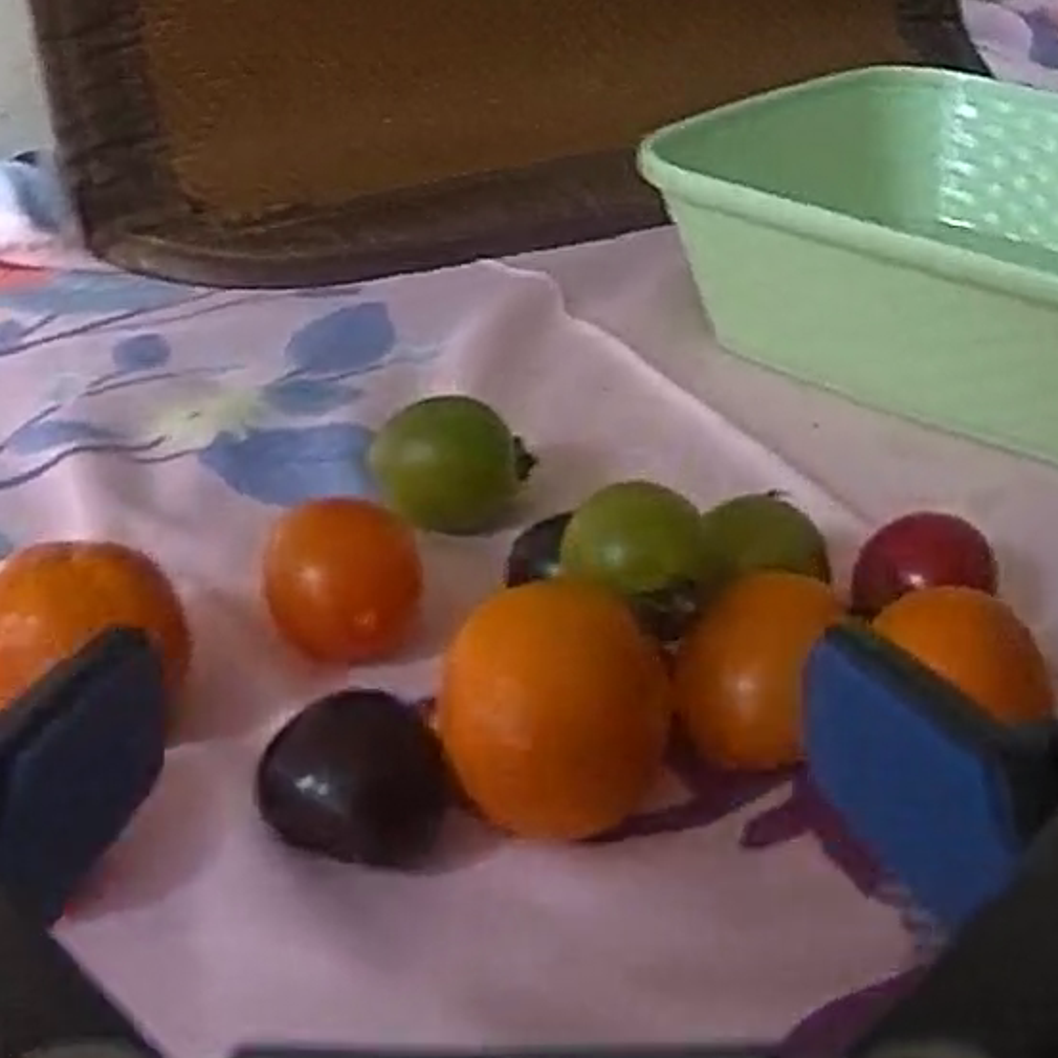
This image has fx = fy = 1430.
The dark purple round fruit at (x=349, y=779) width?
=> 2.9 centimetres.
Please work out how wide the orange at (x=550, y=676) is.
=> 3.6 centimetres.
